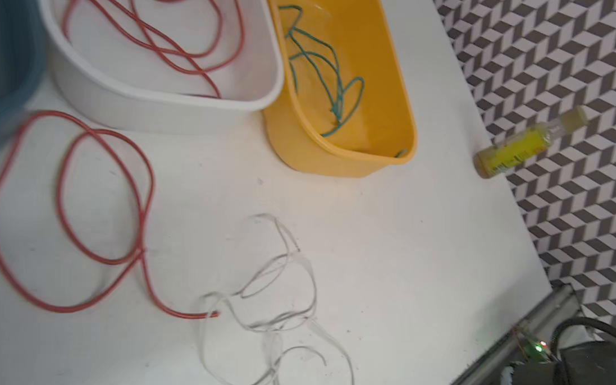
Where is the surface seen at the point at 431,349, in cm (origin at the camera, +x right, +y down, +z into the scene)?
(13.6, 16.2, 41.1)

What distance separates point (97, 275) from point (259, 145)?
0.607ft

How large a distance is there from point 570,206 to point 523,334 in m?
0.25

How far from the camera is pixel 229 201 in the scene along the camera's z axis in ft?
1.09

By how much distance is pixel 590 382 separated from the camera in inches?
13.35

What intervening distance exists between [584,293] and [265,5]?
661mm

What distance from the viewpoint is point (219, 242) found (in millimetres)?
312

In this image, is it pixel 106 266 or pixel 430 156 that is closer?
pixel 106 266

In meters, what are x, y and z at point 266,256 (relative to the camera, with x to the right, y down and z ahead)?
(-0.037, 0.055, 0.336)

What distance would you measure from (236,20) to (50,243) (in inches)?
9.89

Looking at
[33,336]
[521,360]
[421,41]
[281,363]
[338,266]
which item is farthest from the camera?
[421,41]

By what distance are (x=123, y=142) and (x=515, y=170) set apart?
0.66m

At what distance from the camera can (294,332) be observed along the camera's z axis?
12.82 inches

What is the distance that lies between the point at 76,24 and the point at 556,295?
0.73m

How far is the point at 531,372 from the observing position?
40.3cm

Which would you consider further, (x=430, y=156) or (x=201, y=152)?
(x=430, y=156)

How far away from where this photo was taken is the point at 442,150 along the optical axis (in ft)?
1.92

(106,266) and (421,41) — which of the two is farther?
(421,41)

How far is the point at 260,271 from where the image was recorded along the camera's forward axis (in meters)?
0.33

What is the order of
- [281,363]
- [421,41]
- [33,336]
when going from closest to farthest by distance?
[33,336]
[281,363]
[421,41]

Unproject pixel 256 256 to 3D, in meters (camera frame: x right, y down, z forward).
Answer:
(-0.045, 0.054, 0.330)

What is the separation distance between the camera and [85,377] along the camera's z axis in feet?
0.72

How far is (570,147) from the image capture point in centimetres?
63.7
